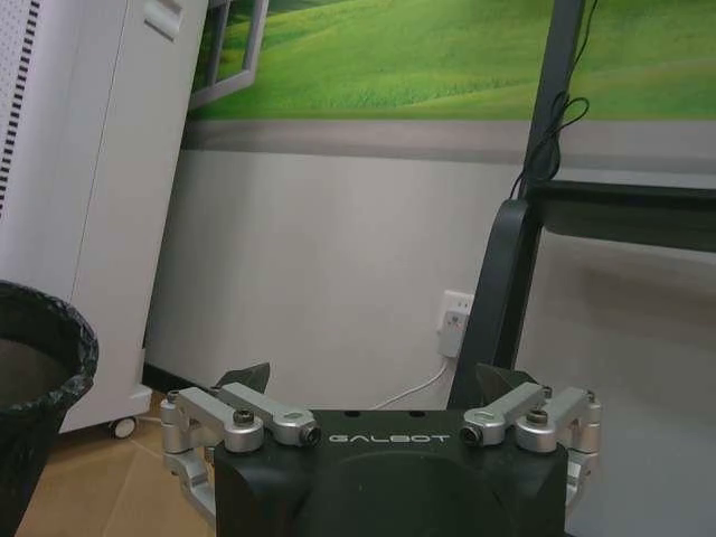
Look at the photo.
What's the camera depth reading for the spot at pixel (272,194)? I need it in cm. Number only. 109.5
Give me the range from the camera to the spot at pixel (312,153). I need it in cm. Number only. 104.5
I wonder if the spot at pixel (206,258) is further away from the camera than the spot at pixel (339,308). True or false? true
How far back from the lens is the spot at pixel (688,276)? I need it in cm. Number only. 68.5
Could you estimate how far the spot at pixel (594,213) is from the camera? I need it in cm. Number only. 54.5
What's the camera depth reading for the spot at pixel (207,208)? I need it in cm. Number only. 119.9
